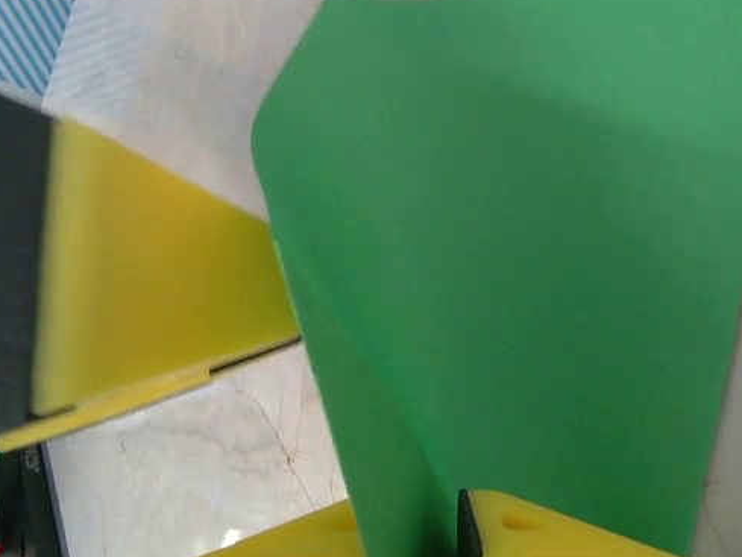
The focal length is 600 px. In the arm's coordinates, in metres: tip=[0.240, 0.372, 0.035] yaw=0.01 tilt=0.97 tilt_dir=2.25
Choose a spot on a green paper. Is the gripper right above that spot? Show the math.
Green paper: pixel (515, 175)
Spot straight below the gripper: (431, 519)
Offset right in the picture ≈ 0.006 m
Offset up in the picture ≈ 0.064 m
Picture right, in the arm's axes = (cos(yaw), sin(yaw)) = (cos(0.01), sin(0.01)) = (1.000, 0.010)
Picture up, in the arm's axes = (-sin(yaw), cos(yaw)) = (-0.010, 1.000)
Move = offset right × picture right + offset up × picture up = 0.006 × (1.000, 0.010) + 0.064 × (-0.010, 1.000) = (0.005, 0.064) m
New position = tip + move = (0.240, 0.372) + (0.005, 0.064) = (0.245, 0.436) m
Distance to move = √(0.005² + 0.064²) = 0.064 m
Lined up (within 0.02 m)? 0.064 ≥ 0.02, so no
